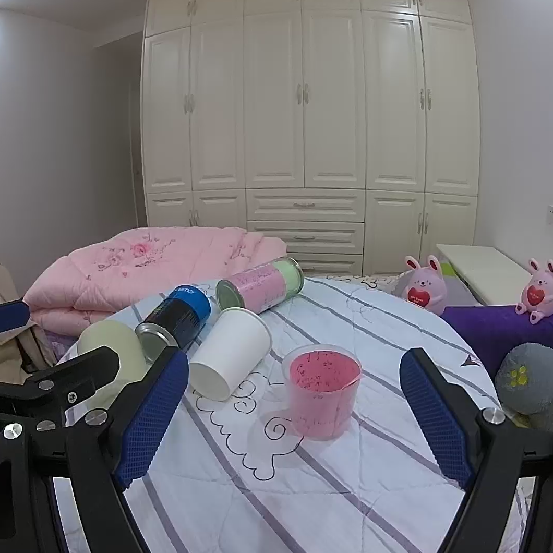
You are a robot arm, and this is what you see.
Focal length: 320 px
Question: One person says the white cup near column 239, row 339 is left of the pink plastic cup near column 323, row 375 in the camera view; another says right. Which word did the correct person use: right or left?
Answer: left

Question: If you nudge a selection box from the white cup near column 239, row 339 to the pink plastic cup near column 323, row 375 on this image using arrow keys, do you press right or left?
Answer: right

